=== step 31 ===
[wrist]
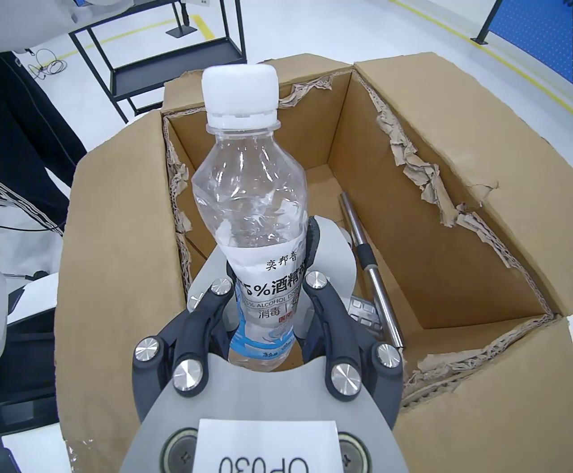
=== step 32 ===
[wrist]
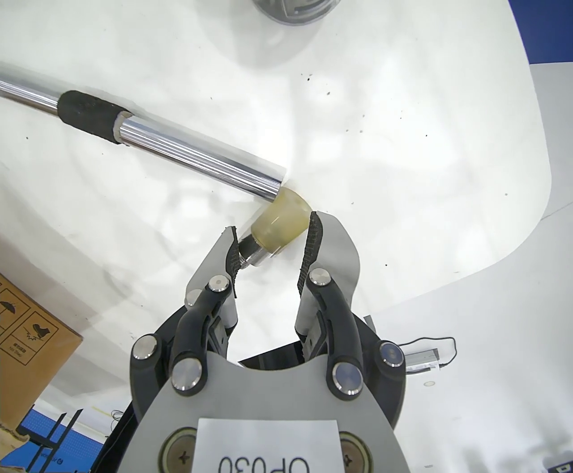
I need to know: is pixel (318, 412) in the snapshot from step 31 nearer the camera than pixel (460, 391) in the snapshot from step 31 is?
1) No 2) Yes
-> 2
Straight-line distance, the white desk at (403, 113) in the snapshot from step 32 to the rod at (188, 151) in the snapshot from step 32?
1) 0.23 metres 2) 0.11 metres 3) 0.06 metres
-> 2
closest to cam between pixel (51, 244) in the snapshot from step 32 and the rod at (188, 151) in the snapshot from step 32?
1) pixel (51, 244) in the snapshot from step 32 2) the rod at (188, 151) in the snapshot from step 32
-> 2
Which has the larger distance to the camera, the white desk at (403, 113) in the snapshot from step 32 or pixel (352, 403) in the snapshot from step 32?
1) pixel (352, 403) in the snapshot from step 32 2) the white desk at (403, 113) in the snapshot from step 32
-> 2
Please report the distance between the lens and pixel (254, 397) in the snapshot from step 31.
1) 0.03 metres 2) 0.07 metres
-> 2
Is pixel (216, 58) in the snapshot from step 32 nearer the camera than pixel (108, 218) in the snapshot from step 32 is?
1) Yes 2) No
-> 1
